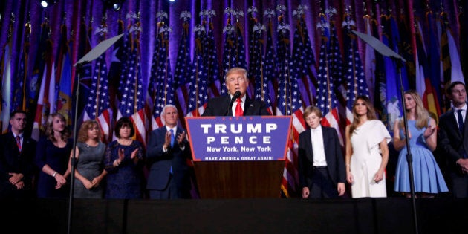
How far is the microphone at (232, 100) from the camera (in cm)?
239.8
